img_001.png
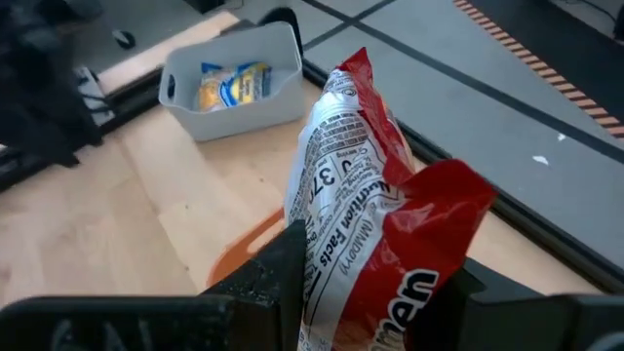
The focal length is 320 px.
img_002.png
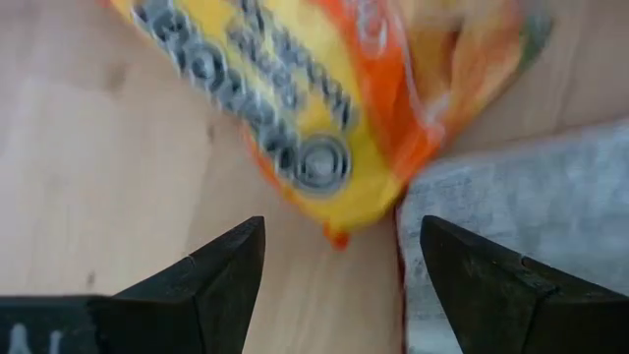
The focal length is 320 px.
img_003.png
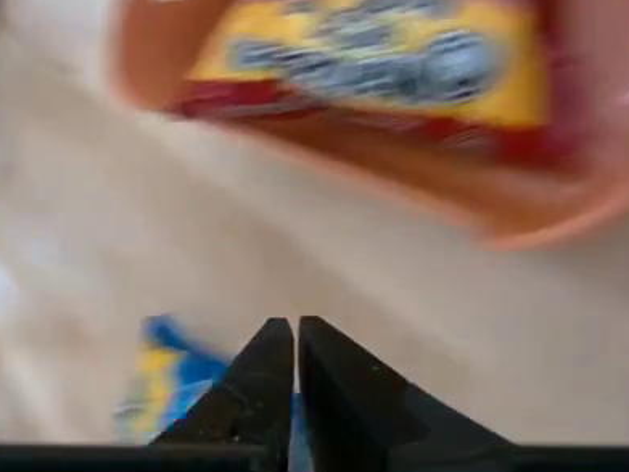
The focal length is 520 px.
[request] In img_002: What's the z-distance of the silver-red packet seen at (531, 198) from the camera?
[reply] 13.0 cm
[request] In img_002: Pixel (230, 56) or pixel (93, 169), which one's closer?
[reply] pixel (230, 56)
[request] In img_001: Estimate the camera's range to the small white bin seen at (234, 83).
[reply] 48.5 cm
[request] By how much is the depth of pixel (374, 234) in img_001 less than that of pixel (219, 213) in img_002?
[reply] 6.5 cm
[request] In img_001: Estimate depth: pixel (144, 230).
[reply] 39.3 cm
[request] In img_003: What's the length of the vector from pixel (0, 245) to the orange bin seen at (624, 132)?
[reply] 43.8 cm
